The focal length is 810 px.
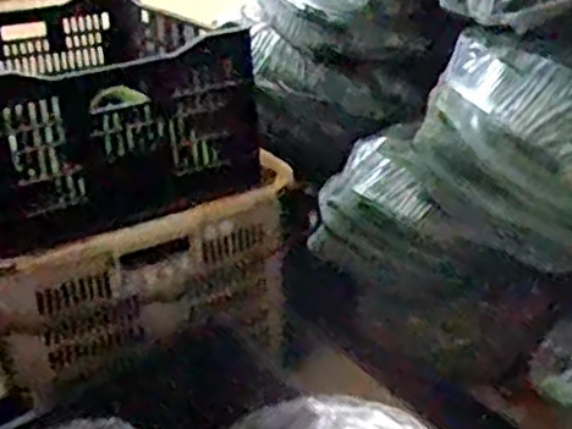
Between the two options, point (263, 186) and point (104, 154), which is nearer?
point (104, 154)

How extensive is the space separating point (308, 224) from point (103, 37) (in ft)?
2.024

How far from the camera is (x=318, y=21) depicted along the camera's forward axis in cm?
126.1

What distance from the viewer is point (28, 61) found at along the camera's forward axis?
4.899ft

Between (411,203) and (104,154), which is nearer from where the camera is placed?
(104,154)

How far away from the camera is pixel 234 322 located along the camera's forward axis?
120.7 cm

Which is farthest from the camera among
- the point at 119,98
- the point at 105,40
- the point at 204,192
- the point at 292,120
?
the point at 105,40

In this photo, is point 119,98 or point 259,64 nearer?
point 119,98

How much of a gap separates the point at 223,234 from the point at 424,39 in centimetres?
45.7

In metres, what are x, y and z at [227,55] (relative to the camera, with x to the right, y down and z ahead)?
(-0.078, -0.213, 1.081)

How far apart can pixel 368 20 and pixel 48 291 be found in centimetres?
62.6

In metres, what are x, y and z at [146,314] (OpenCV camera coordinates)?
(-0.190, 0.136, 1.112)

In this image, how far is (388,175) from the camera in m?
1.170

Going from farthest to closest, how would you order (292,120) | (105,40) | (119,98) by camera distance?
(105,40)
(292,120)
(119,98)

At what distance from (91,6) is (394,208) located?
2.333 feet

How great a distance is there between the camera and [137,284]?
109.2 centimetres

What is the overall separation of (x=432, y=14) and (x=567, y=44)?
300mm

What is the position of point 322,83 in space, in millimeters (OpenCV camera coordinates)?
(58, -211, 1300)

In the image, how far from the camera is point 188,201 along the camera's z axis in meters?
1.115

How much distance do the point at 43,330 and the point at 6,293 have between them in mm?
74

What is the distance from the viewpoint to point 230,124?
117.3 cm

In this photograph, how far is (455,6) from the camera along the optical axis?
44.57 inches

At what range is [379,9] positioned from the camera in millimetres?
1239
